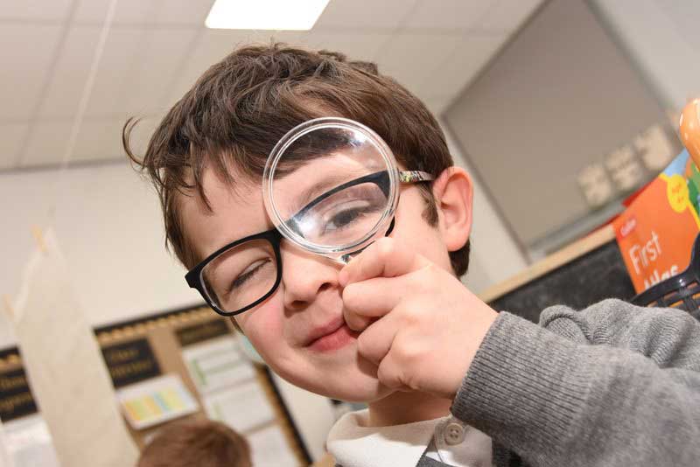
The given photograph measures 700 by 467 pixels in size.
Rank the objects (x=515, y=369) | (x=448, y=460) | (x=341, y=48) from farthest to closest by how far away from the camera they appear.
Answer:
(x=341, y=48)
(x=448, y=460)
(x=515, y=369)

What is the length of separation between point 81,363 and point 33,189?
5.30 feet

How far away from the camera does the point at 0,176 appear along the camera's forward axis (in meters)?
3.84

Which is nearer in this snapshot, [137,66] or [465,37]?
[137,66]

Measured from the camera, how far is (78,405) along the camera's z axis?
2734mm

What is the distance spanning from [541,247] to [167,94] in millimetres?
3100

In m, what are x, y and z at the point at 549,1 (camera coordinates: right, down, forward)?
(1.41, -1.65, 4.50)

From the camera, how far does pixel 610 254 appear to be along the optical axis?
3.94ft

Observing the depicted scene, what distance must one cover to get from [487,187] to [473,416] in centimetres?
503

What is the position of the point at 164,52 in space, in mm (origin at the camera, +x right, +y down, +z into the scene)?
(-1006, -982, 3441)

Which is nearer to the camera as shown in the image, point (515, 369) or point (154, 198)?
point (515, 369)

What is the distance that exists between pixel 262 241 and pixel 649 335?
1.55 feet

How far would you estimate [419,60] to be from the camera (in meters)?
4.62

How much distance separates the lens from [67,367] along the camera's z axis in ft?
9.08

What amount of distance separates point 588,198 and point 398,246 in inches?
162

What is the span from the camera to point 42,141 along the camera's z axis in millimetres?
3748

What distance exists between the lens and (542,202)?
4910mm

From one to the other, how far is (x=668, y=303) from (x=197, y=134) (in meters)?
0.72

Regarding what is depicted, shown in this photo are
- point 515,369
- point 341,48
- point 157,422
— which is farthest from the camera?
point 341,48

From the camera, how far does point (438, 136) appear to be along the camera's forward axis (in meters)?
1.06

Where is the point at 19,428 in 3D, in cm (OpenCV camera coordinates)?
(-169, 100, 324)

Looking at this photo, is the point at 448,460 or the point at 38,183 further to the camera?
the point at 38,183

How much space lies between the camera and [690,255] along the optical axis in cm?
89
